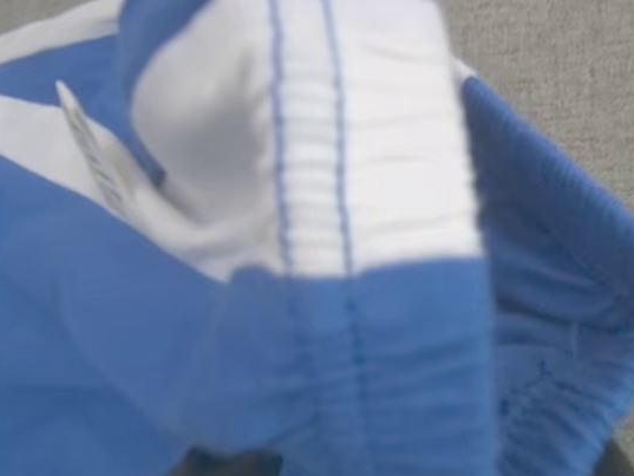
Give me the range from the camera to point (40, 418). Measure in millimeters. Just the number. 153
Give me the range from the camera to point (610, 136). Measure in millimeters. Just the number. 130
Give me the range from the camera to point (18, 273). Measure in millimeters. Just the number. 158
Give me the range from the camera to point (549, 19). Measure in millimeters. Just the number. 147
